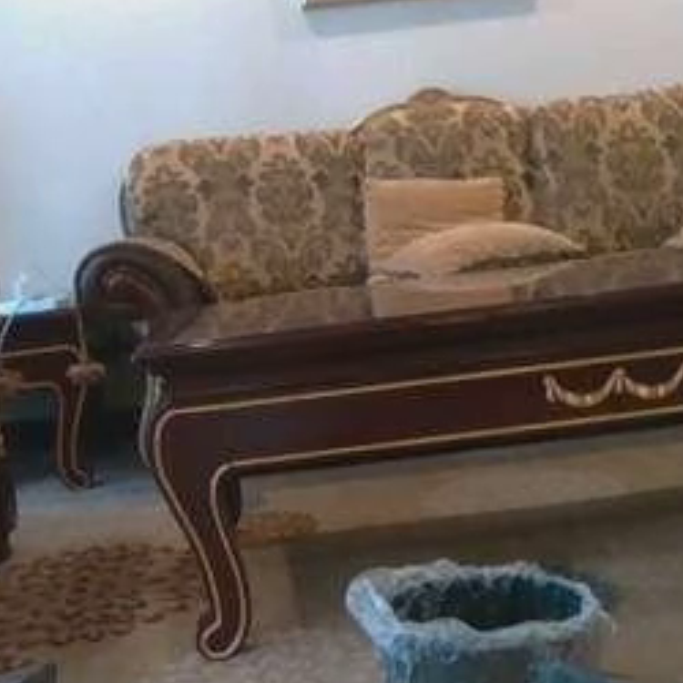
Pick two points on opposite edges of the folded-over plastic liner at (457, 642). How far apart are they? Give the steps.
Physical span ≈ 21.4 cm
Edge pixels: (375, 642), (599, 642)
Span in the image = 599 − 375 = 224 px
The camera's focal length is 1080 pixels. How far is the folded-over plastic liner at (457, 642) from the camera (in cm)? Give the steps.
Depth = focal length × physical span / span in the image = 1080 × 21.4 / 224 = 103.2 cm
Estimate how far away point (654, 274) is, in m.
1.757
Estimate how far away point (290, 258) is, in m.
3.394
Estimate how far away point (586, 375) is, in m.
1.670
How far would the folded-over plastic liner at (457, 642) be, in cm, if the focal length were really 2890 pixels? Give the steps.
Depth = focal length × physical span / span in the image = 2890 × 21.4 / 224 = 276.1 cm
